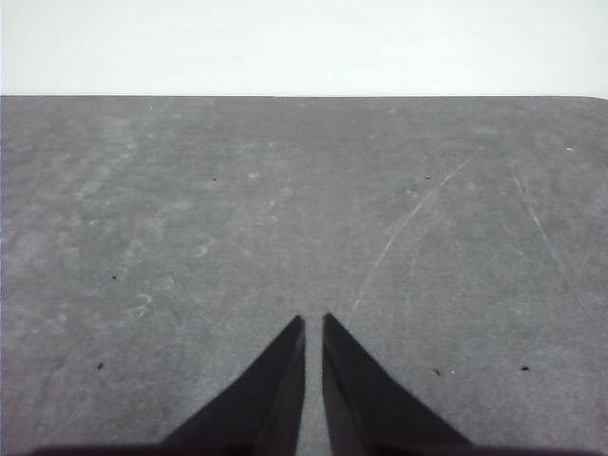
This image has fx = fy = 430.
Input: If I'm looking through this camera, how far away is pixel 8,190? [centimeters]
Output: Around 42.1cm.
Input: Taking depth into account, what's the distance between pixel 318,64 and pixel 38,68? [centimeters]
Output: Around 42.1cm.
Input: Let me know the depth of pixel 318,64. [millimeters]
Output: Around 649mm.
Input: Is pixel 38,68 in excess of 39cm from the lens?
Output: Yep.
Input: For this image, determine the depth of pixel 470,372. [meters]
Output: Around 0.251m.
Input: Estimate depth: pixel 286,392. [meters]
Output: Around 0.087m.
